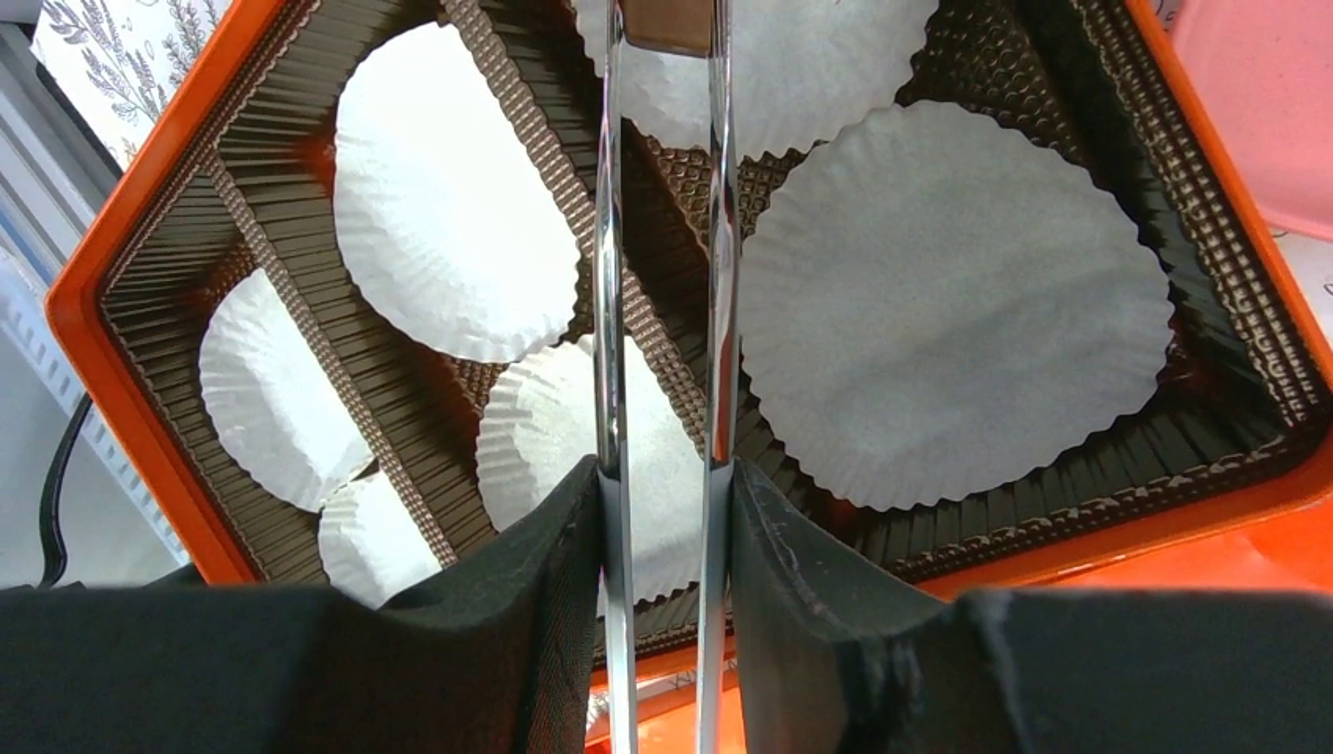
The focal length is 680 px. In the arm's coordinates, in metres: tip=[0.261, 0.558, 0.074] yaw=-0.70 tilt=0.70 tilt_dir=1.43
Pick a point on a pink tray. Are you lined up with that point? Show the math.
Pink tray: pixel (1252, 43)
Spot straight below the gripper: (698, 442)
Offset right in the image ≈ 0.102 m
Offset up in the image ≈ 0.086 m
Image right, in the arm's axes = (cos(yaw), sin(yaw)) = (cos(-0.70), sin(-0.70)) = (0.765, -0.644)
Image up, in the arm's axes = (-sin(yaw), cos(yaw)) = (0.644, 0.765)
Move = offset right · image right + offset up · image up = 0.102 · (0.765, -0.644) + 0.086 · (0.644, 0.765) = (0.133, 0.000) m
New position = tip + move = (0.261, 0.558) + (0.133, 0.000) = (0.394, 0.558) m
Length of the move = √(0.133² + 0.000²) = 0.133 m
Lined up (within 0.02 m)? 0.133 ≥ 0.02, so no
